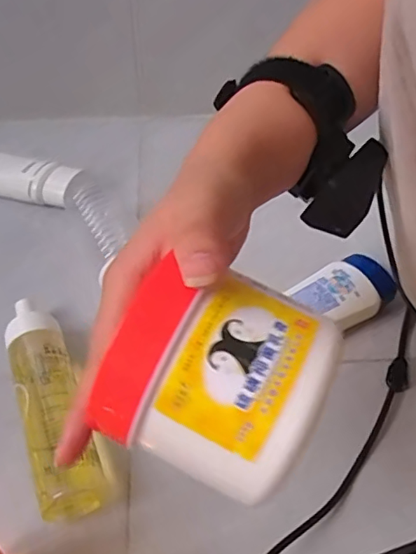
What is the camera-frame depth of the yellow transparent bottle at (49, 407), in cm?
39.5
